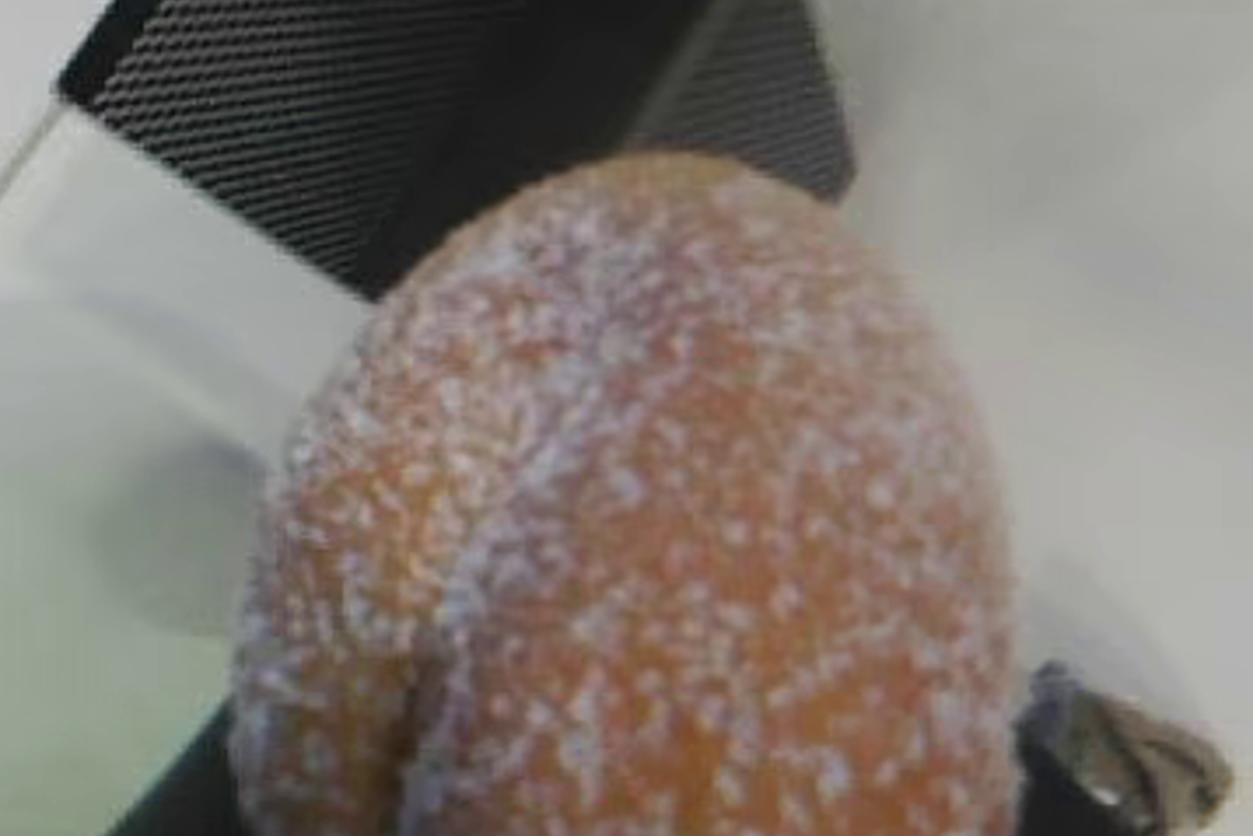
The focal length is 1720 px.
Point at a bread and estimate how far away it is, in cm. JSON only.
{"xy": [624, 694], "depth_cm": 8.1}
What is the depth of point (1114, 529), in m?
0.291
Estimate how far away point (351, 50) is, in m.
0.260
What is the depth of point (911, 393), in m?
0.098
